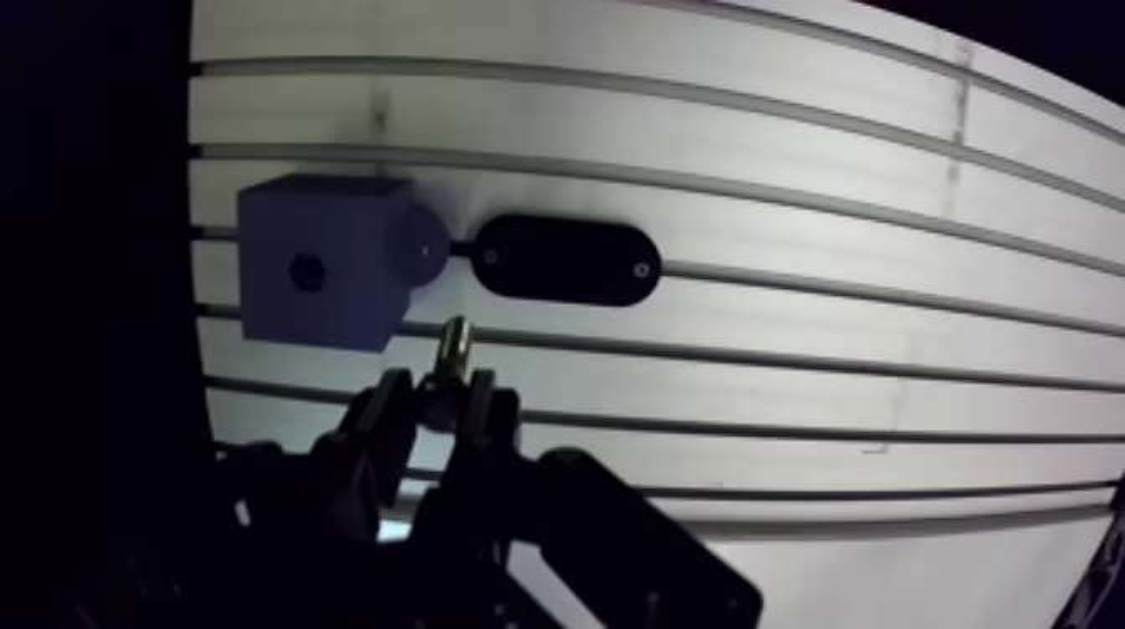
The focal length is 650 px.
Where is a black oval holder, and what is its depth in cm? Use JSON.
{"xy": [548, 258], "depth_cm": 34.3}
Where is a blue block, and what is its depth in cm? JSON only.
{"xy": [342, 243], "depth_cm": 27.9}
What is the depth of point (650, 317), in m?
0.369
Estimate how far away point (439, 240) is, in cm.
34.1
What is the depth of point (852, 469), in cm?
41.0
